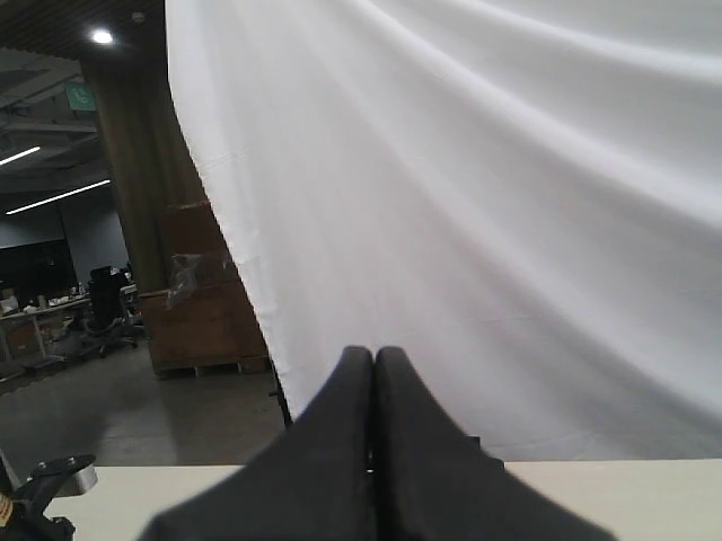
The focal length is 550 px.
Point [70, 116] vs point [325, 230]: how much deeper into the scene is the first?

about 4.15 meters

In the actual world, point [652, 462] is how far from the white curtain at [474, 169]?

about 0.58 meters

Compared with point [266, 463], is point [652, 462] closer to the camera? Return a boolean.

false

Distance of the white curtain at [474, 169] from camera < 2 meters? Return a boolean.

true

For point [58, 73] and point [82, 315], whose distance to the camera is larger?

point [82, 315]

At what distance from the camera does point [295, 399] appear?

about 1.30 meters

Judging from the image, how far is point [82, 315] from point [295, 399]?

about 5.50 meters

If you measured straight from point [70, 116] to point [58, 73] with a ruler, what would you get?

about 0.73 meters

